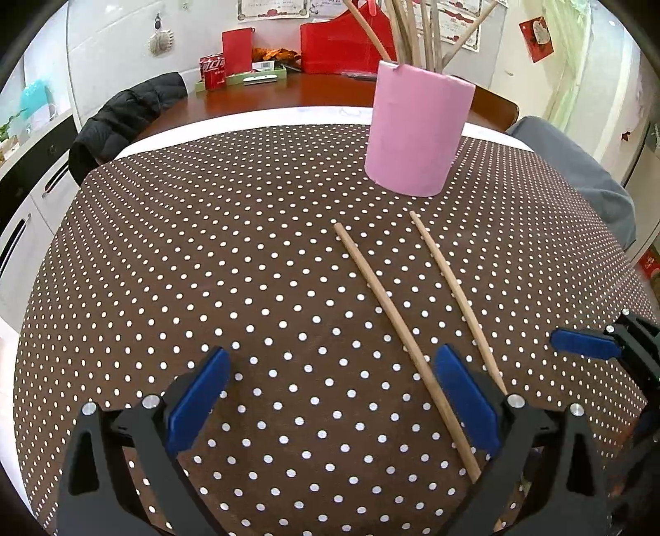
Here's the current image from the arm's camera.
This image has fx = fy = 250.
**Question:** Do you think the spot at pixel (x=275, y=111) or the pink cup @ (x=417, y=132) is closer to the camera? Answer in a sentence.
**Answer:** The pink cup @ (x=417, y=132) is the nearer one.

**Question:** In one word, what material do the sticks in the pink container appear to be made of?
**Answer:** Wood

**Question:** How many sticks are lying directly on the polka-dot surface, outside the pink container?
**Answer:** Two sticks

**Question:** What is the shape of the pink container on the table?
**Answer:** The pink container is roughly cylindrical.

